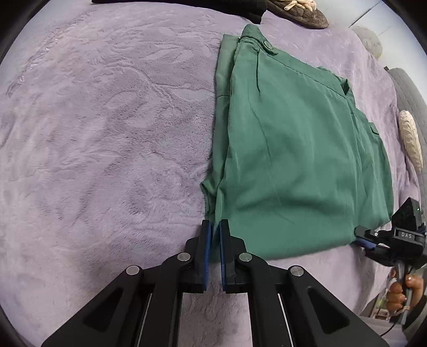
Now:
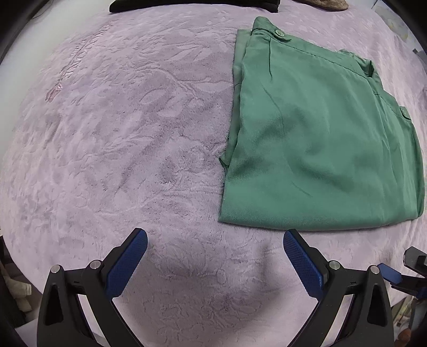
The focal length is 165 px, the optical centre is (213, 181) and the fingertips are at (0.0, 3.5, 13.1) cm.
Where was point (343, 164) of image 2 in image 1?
[324, 188]
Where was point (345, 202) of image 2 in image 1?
[327, 226]
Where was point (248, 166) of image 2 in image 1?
[236, 196]
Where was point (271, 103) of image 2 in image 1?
[258, 121]
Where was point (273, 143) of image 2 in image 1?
[260, 168]
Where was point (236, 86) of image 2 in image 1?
[219, 98]
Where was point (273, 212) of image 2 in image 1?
[262, 246]
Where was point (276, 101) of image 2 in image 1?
[263, 119]
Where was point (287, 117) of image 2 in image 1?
[274, 139]
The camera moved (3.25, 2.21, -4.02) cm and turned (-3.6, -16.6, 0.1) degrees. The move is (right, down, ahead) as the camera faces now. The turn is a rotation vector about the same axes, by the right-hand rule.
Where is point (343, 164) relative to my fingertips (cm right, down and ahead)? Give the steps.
Match in image 1: (324, 188)
Lens distortion: too large to triangulate
Depth ≈ 21.1 cm
Right of the camera ≈ 21.6 cm
Down from the camera ≈ -2.8 cm
From the fingertips = (right, down, depth) - fingertips = (21.6, -2.8, 21.1) - (0.0, 3.5, 13.1) = (21.6, -6.3, 8.0) cm
Between the fingers? no
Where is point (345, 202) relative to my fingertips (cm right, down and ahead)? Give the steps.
Match in image 1: (327, 226)
Lens distortion: large, but it has little effect on this depth
Without the rotation = (327, 226) rotated by (3.6, 16.6, -0.1) degrees = (415, 227)
Parallax in x = 415 - 345 = 70 px
Pixels from centre = 415 - 213 = 202 px
Depth = (focal length * move right - pixels from centre * move ahead) / parallax = (165 * 3.25 - 202 * (-4.02)) / 70 = (536.25 - (-812.04)) / 70 = 1348.29 / 70 = 19.3 cm
Right of the camera ≈ 20.4 cm
Down from the camera ≈ 3.2 cm
From the fingertips = (right, down, depth) - fingertips = (20.4, 3.2, 19.3) - (0.0, 3.5, 13.1) = (20.4, -0.3, 6.2) cm
Between the fingers? no
